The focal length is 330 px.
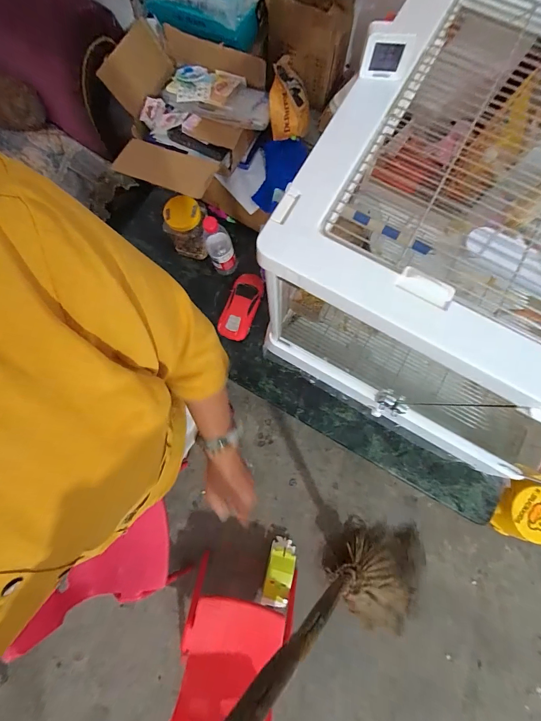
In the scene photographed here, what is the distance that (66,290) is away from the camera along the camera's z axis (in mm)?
202

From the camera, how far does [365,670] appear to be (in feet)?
3.928

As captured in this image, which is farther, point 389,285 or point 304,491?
point 304,491

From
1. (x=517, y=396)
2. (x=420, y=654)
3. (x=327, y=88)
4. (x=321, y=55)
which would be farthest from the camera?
(x=420, y=654)

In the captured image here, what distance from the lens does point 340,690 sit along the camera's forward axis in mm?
1180

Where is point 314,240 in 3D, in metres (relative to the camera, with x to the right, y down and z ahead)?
(0.043, -0.117, 0.304)

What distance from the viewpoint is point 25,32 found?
3.029 ft

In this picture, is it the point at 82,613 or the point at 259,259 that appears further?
the point at 82,613

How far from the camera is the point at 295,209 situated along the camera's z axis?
0.307m

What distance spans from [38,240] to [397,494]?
1.334 m

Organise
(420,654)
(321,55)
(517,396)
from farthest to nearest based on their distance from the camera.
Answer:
(420,654) → (321,55) → (517,396)

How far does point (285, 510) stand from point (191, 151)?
3.888 ft

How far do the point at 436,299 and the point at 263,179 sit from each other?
69.7 cm

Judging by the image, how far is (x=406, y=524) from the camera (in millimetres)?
1213

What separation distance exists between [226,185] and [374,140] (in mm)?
604

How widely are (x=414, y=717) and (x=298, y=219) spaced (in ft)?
5.192

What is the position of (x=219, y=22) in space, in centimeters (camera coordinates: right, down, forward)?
(-11.0, -73.3, 64.9)

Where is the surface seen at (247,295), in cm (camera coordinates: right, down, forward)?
(-6.0, -17.2, 82.5)

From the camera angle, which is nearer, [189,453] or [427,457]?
[427,457]

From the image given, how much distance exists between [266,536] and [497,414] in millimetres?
854

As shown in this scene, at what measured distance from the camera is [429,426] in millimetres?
738

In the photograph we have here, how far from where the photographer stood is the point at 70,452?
245mm

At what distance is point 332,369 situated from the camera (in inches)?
29.63
